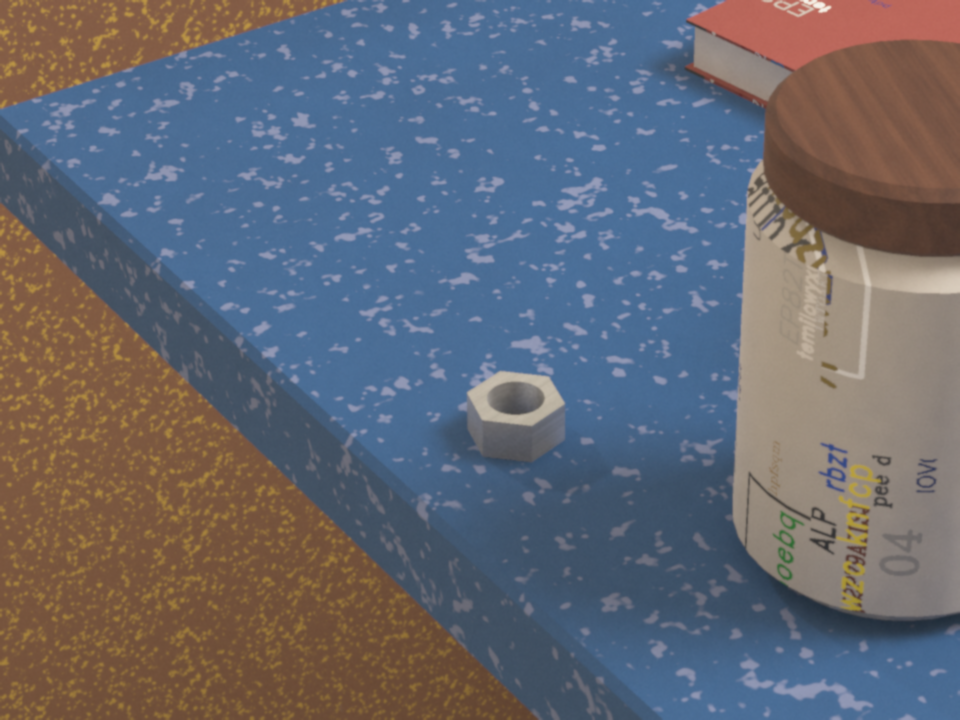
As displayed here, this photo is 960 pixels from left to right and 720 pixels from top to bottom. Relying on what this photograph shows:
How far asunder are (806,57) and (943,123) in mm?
210

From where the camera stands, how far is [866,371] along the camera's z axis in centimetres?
54.9

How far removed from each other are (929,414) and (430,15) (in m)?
0.30

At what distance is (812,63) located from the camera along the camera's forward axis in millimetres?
568

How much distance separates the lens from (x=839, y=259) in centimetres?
54.1

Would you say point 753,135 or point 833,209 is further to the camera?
point 753,135

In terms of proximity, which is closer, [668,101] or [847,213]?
[847,213]

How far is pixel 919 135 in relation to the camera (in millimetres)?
544

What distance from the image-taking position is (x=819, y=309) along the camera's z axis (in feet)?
1.79

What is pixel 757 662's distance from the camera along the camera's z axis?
57.8cm

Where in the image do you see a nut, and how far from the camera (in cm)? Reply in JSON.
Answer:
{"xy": [516, 416], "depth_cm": 63.1}

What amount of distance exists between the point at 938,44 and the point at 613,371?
0.13 metres

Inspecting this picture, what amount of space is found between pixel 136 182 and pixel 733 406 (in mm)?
178

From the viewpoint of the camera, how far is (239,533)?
51.48 inches

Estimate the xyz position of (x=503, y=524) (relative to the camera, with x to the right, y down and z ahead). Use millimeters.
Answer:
(5, 35, 616)

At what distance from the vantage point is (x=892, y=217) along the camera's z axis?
53.1 centimetres

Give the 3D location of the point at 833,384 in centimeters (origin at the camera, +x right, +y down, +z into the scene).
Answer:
(6.8, 0.5, 55.4)

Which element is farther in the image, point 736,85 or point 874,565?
point 736,85
